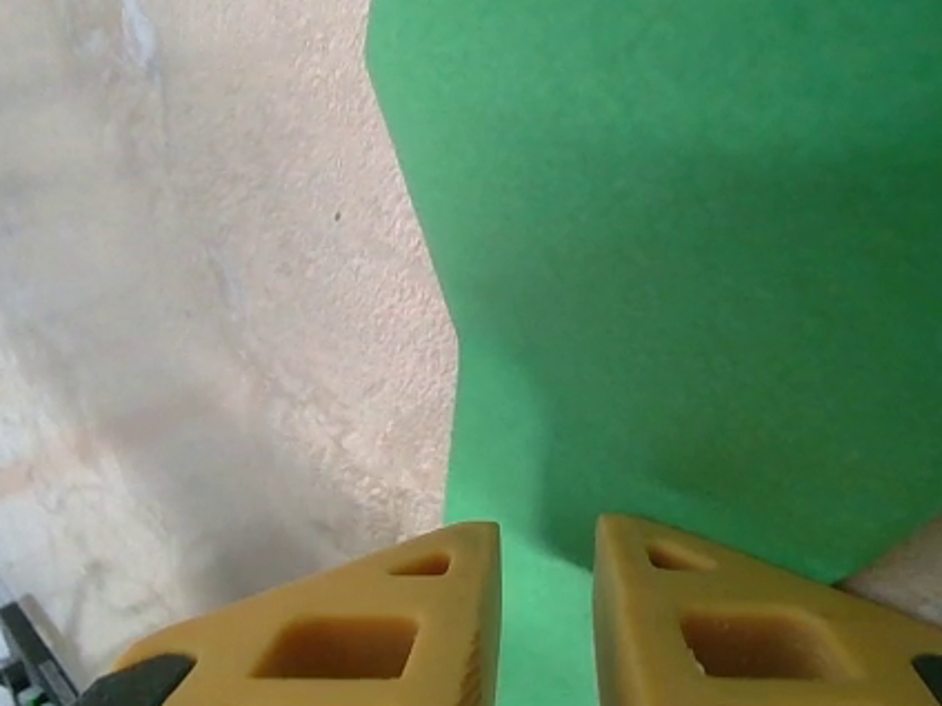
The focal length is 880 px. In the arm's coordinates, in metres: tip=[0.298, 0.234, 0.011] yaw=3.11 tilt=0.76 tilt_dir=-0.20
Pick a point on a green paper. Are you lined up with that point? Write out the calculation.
Green paper: pixel (814, 52)
Where the gripper would land, going straight down: (577, 541)
Error right in the image ≈ 0.024 m
Error up in the image ≈ 0.056 m
Image right, in the arm's axes = (cos(yaw), sin(yaw)) = (cos(3.11), sin(3.11)) = (-1.000, 0.032)
Image up, in the arm's axes = (-sin(yaw), cos(yaw)) = (-0.032, -1.000)
Move = error right × image right + error up × image up = 0.024 × (-1.000, 0.032) + 0.056 × (-0.032, -1.000) = (-0.026, -0.055) m
New position = tip + move = (0.298, 0.234) + (-0.026, -0.055) = (0.272, 0.179) m
Length of the move = √((-0.026)² + (-0.055)²) = 0.061 m
Lined up (within 0.02 m)? 0.061 ≥ 0.02, so no
